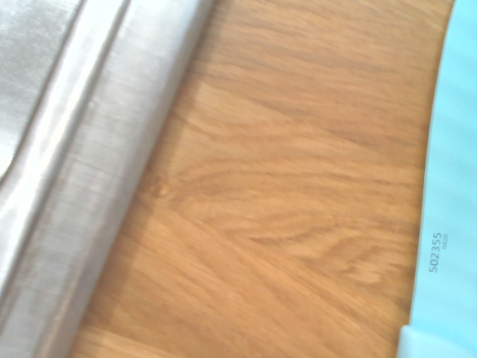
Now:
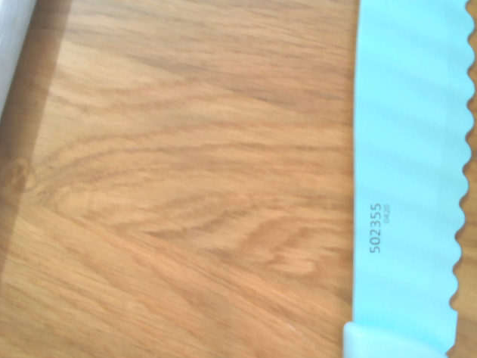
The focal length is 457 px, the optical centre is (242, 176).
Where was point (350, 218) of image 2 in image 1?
[413, 242]
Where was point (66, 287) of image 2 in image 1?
[183, 276]
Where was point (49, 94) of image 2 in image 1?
[187, 123]
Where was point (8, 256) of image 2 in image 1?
[140, 247]
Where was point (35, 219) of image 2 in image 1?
[165, 219]
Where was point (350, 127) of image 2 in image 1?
[421, 169]
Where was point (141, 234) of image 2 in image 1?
[246, 239]
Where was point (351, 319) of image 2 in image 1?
[408, 323]
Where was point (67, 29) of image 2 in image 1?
[207, 74]
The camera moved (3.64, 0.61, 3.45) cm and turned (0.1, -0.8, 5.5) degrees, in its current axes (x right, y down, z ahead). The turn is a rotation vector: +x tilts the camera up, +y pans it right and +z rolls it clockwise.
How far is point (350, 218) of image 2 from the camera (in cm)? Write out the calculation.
Same point in image 1: (413, 242)
Lens distortion: small
With the camera's turn undone = (413, 242) rotated by (-0.1, 0.8, -5.5) degrees = (426, 226)
Parallax in x = 426 - 350 = 76 px
Pixels from centre = 426 - 242 = 184 px
Depth = (focal length * move right - pixels from centre * move ahead) / parallax = (457 * 3.64 - 184 * 3.45) / 76 = (1663.48 - 634.8) / 76 = 1028.68 / 76 = 13.5 cm
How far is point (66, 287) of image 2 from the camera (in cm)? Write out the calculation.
Same point in image 1: (183, 276)
Lens distortion: small
With the camera's turn undone = (183, 276) rotated by (-0.1, 0.8, -5.5) degrees = (199, 282)
Parallax in x = 199 - 66 = 133 px
Pixels from centre = 199 - 242 = -43 px
Depth = (focal length * move right - pixels from centre * move ahead) / parallax = (457 * 3.64 - (-43) * 3.45) / 133 = (1663.48 - (-148.35)) / 133 = 1811.83 / 133 = 13.6 cm
